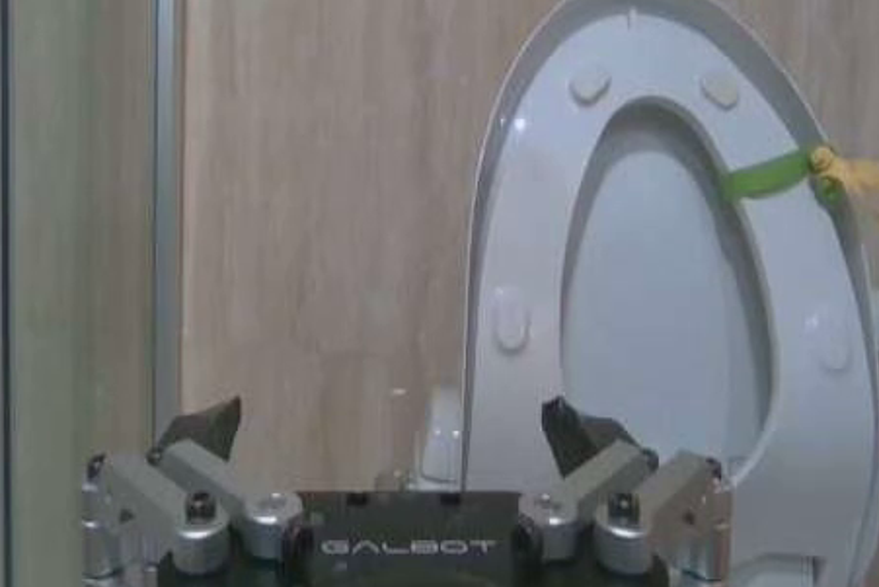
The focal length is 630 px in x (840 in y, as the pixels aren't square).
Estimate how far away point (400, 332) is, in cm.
98.4
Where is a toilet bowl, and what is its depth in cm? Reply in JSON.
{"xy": [688, 314], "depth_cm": 67.4}
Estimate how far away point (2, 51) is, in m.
0.61
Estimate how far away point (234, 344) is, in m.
1.00
